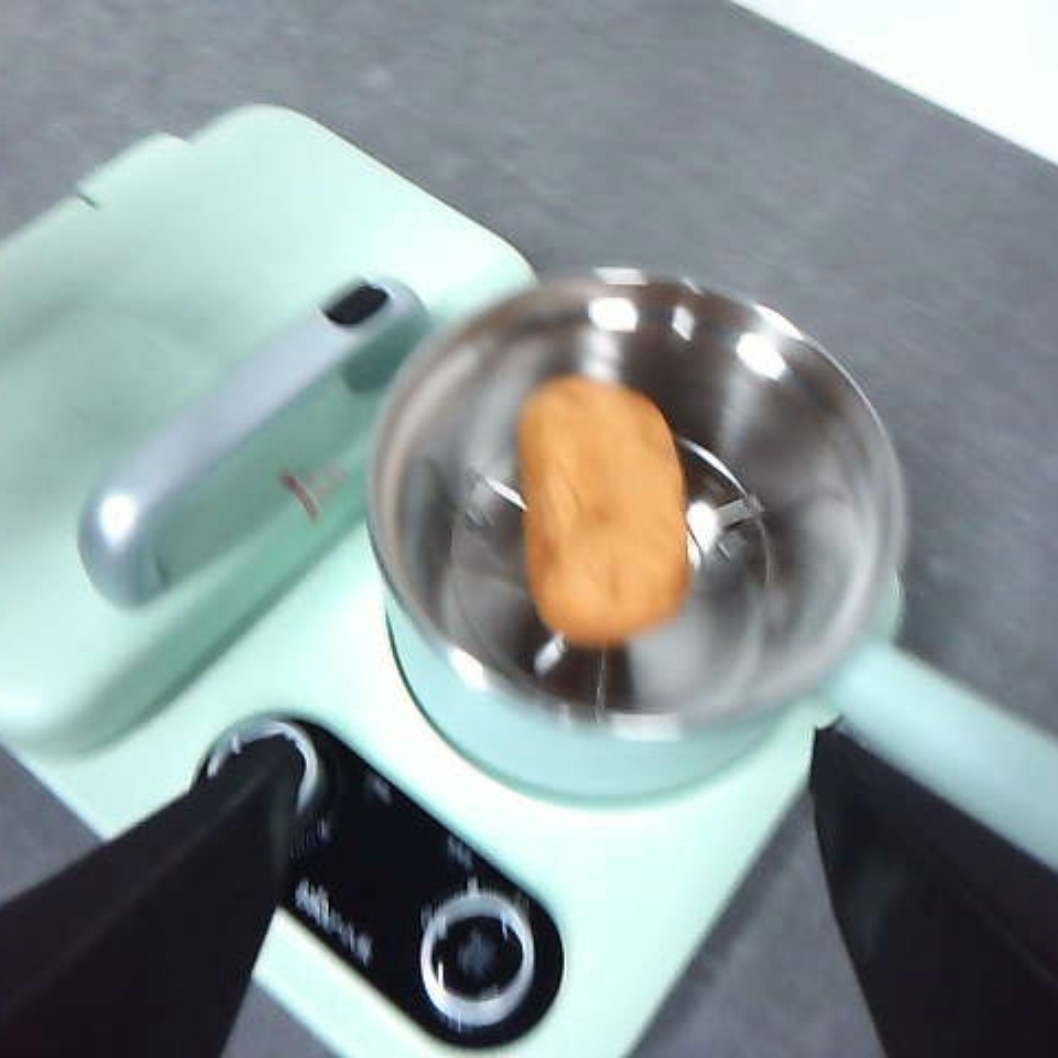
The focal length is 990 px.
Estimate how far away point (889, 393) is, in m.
0.503
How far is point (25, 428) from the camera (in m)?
0.353
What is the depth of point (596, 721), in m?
0.257
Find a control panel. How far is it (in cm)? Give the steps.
Pixel: (415, 913)
Opposite edges: (307, 824), (543, 1016)
Apparent size = √((543 − 307)² + (1016 − 824)²) = 304 px
True size ≈ 9.4 cm
Depth = focal length × true size ÷ apparent size = 990 × 9.4 ÷ 304 = 30.6 cm
